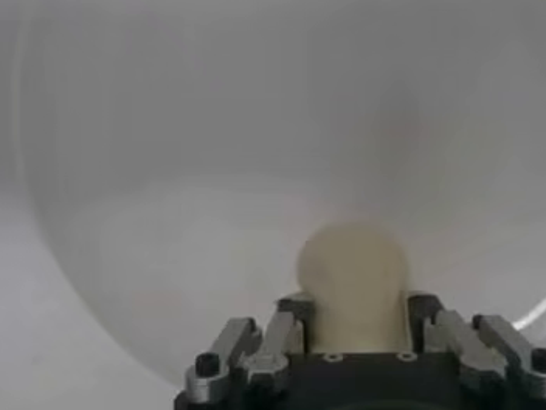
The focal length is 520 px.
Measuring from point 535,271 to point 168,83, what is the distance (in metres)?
0.227

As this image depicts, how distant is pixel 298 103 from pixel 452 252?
118mm

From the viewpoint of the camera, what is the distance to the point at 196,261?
0.276 metres

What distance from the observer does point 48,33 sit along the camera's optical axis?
0.818 feet

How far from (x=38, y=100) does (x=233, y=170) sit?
0.097 meters

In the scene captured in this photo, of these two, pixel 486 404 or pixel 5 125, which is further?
pixel 5 125

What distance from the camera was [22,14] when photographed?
0.257 metres

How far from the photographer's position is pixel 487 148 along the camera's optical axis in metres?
0.271

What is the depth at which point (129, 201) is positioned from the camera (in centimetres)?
26.9

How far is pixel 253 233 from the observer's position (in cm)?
27.5

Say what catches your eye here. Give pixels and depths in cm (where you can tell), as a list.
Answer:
- baozi (354, 280)
- plate (177, 128): 26.4 cm

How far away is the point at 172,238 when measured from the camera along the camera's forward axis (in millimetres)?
274

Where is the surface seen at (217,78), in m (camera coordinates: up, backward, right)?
(0.064, -0.261, -0.027)

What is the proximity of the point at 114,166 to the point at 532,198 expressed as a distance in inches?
8.90

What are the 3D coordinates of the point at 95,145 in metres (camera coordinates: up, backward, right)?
(0.030, -0.263, -0.086)

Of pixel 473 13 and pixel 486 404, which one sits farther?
pixel 473 13

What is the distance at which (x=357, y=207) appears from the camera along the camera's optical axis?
274 mm
